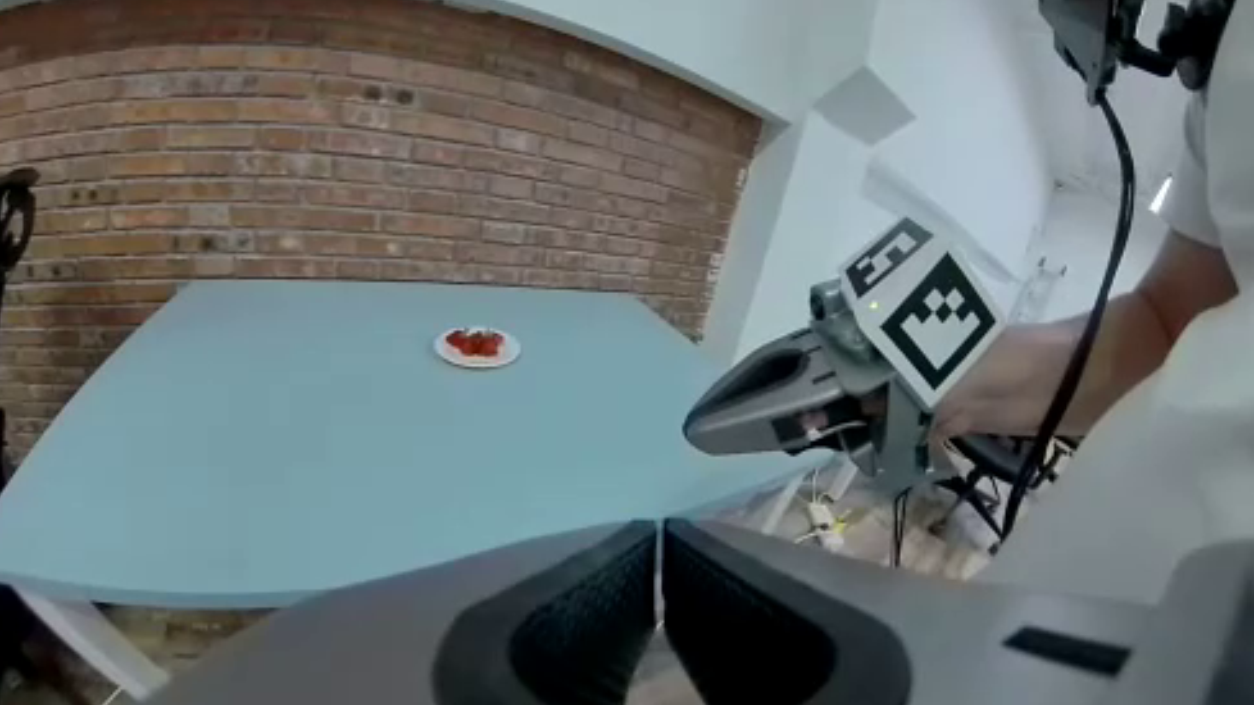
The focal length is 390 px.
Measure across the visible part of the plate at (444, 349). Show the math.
Actual size ≈ 14.8 cm
Edge pixels: (434, 347), (519, 347)
Apparent size = 519 - 434 = 85 px
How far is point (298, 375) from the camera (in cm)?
44.2
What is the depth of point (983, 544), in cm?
146.2
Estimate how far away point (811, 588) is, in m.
0.07
